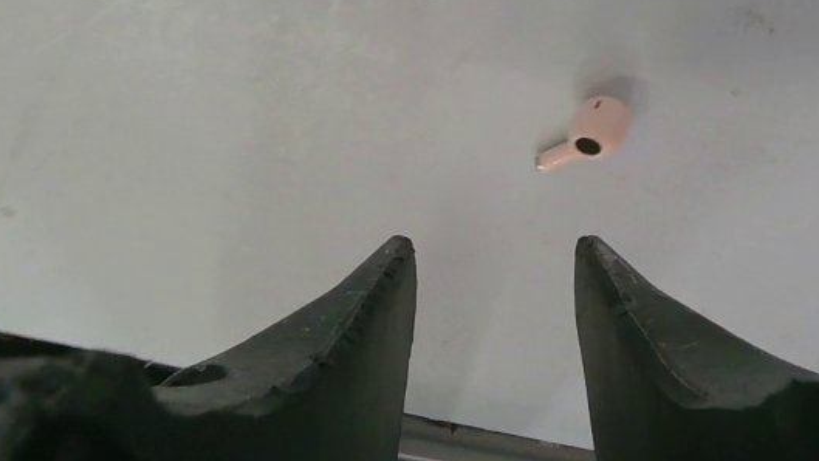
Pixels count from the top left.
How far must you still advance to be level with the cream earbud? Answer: 4.1 centimetres along the approach axis.
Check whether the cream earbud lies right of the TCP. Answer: Yes.
